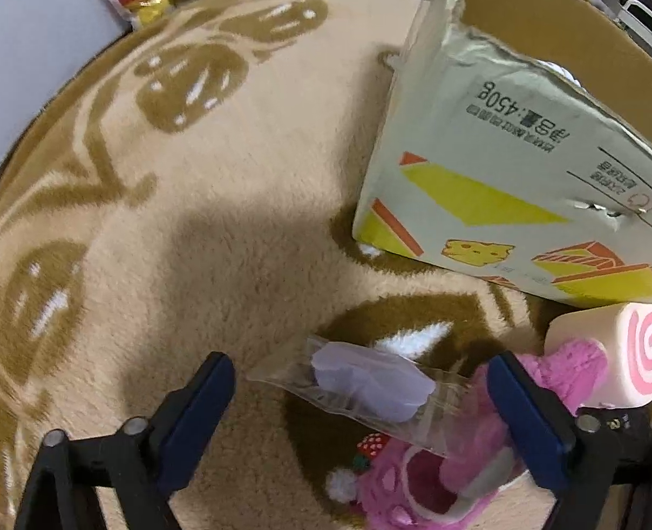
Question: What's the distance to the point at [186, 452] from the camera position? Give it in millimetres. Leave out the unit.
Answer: 71

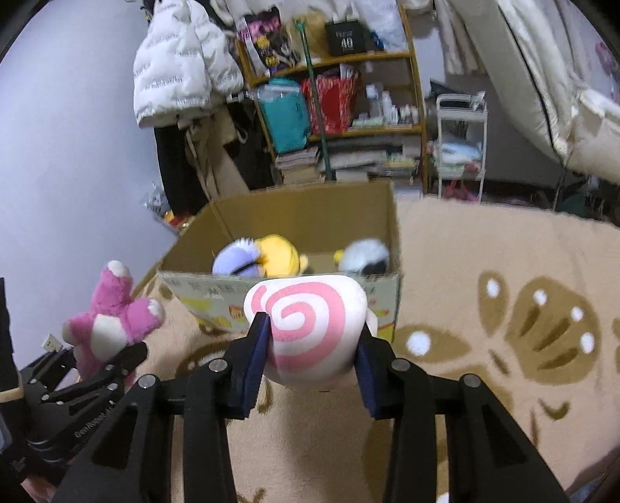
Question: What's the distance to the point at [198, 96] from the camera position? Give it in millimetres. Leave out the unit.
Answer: 658

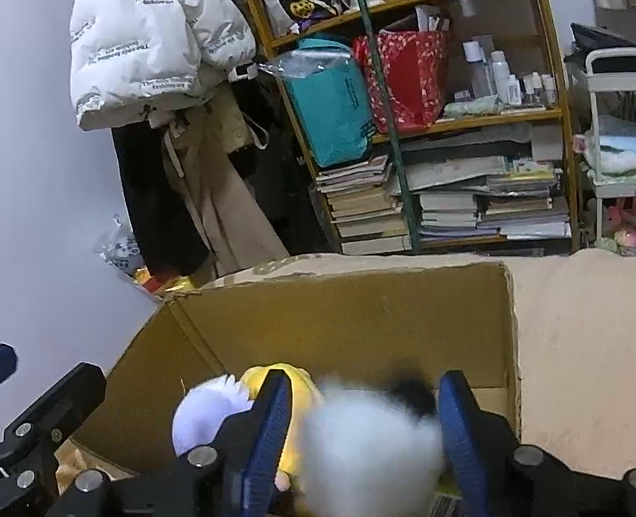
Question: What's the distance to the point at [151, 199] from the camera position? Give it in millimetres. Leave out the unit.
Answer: 982

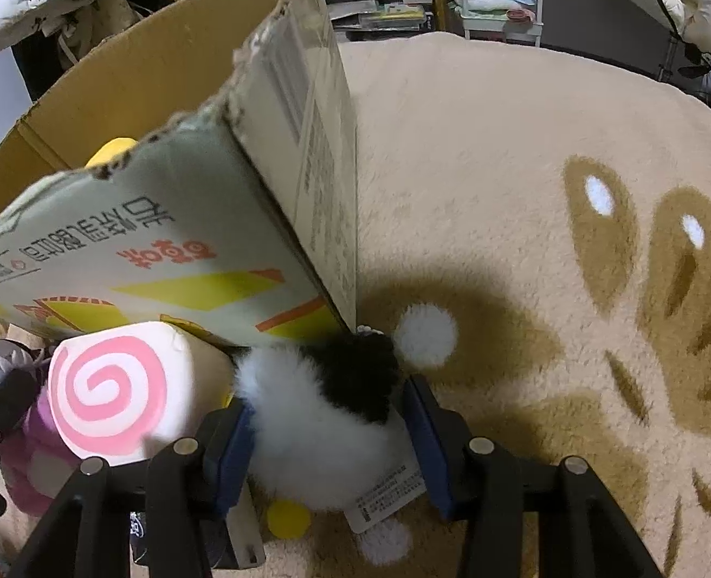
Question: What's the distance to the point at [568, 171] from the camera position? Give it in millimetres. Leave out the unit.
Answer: 154

